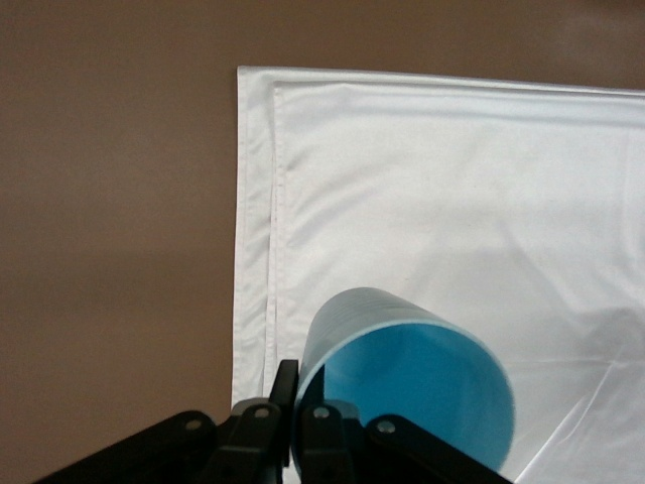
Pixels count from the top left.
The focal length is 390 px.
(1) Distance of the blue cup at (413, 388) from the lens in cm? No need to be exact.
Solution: It's roughly 20 centimetres from the lens.
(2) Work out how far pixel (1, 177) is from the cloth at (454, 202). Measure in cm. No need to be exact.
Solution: 54 centimetres
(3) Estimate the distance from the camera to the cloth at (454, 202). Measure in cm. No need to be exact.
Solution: Depth: 48 centimetres.
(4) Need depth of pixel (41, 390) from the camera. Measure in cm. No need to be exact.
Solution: It's roughly 49 centimetres from the lens.
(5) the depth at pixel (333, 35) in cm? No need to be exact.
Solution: Looks like 45 centimetres.
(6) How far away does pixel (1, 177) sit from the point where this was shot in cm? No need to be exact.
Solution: Close to 45 centimetres.
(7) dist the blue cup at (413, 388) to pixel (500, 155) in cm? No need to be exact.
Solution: Somewhere around 37 centimetres.
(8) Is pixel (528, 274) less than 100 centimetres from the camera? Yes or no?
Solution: yes
